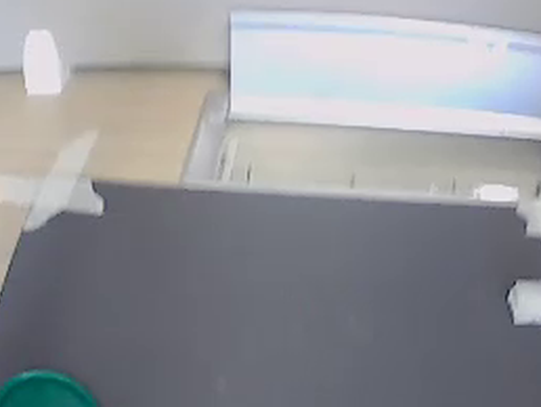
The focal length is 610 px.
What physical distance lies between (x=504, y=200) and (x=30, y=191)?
0.36m

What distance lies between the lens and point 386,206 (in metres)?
0.40

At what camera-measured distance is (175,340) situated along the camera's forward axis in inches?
12.97

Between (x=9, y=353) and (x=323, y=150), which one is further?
(x=323, y=150)

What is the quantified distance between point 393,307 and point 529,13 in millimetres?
255

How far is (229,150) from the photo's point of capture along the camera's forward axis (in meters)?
0.46

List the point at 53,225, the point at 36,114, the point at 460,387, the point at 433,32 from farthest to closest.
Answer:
1. the point at 36,114
2. the point at 433,32
3. the point at 53,225
4. the point at 460,387

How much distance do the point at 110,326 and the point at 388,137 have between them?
0.27 m

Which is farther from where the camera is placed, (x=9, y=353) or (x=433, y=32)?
(x=433, y=32)

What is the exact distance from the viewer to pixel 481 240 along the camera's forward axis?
374 mm

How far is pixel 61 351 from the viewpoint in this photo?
32.0cm

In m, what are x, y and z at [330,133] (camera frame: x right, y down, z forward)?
(0.047, -0.056, 0.473)

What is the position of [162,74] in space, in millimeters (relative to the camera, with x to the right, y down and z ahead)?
(-100, -113, 512)

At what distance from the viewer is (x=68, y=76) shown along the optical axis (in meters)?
0.52

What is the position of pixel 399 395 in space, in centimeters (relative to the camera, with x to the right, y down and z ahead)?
(6.6, 10.5, 30.2)

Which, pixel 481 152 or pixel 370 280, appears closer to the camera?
pixel 370 280

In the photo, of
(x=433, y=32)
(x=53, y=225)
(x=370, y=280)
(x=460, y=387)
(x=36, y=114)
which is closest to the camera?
(x=460, y=387)

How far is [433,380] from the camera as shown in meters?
0.31

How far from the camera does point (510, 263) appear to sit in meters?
0.36

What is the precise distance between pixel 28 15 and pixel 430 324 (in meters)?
0.43

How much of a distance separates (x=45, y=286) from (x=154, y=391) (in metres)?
0.11

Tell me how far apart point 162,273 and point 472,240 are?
20.1 cm

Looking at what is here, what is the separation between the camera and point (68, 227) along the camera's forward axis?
0.39m
